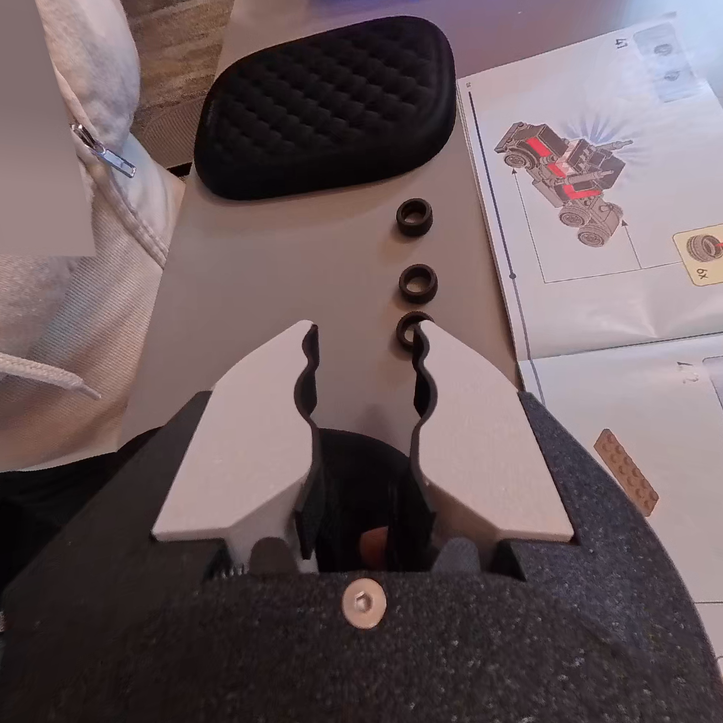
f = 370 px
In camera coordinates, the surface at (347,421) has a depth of 19.3 cm.
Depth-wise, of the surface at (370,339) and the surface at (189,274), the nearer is the surface at (370,339).
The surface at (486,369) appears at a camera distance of 10.3 cm.
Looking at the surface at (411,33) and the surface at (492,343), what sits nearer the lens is the surface at (492,343).
